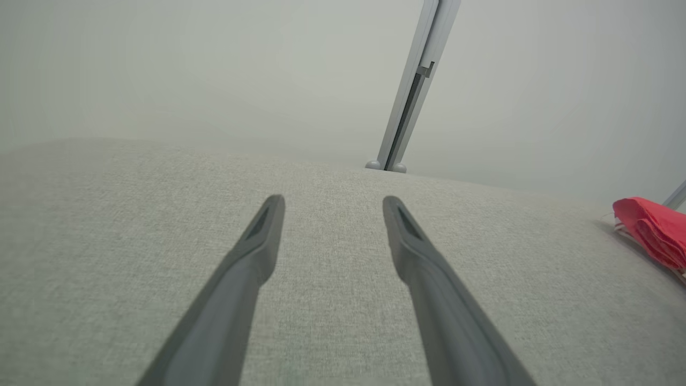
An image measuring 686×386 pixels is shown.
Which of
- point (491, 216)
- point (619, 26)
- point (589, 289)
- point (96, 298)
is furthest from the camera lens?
point (619, 26)

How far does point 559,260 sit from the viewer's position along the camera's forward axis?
10.74 inches

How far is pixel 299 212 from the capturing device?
10.49 inches

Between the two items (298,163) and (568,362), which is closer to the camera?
(568,362)

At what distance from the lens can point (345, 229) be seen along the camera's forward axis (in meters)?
0.254

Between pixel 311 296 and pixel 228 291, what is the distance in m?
0.135

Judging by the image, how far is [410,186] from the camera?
1.186ft

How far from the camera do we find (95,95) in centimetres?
55.5

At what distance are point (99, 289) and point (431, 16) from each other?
0.659 meters

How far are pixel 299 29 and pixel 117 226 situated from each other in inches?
18.99

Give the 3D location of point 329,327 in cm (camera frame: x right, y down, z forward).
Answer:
(-0.8, 9.4, 17.1)

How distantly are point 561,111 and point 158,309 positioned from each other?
0.904 meters

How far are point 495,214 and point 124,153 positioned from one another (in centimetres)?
47.5

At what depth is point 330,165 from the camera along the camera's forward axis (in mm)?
380

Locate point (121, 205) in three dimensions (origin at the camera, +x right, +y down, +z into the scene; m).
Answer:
(-0.202, 0.019, 0.234)

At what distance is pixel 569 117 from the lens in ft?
2.235

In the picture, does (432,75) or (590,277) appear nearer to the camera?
(590,277)

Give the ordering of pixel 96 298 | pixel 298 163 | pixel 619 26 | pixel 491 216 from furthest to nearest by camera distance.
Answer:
pixel 619 26 → pixel 298 163 → pixel 491 216 → pixel 96 298

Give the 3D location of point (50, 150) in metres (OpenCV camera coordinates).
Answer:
(-0.356, -0.042, 0.301)

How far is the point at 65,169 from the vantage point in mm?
270

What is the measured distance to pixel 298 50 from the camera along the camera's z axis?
0.548 metres

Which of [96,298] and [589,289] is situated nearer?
[96,298]

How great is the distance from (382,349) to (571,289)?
0.668 feet
